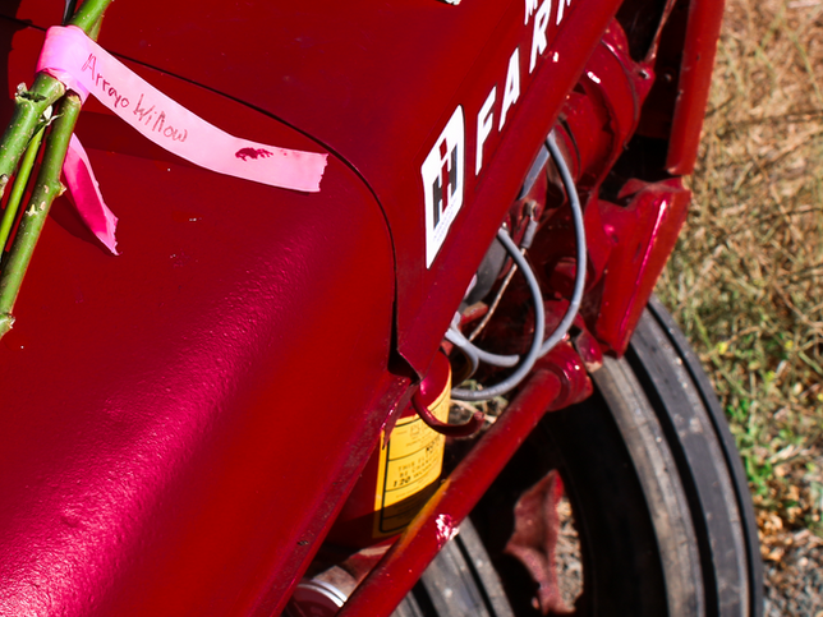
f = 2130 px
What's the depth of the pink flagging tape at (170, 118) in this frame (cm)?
roughly 109.8 cm
